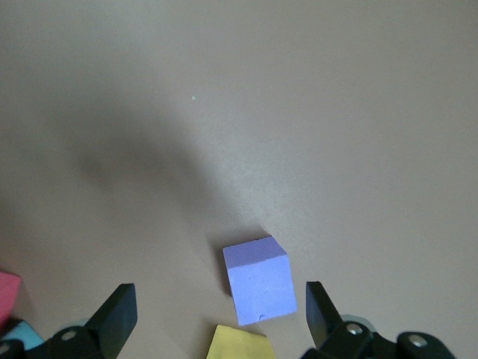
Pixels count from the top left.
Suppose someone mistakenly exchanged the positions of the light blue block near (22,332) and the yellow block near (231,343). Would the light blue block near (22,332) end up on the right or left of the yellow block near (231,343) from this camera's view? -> right
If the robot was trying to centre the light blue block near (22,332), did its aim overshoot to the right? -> yes
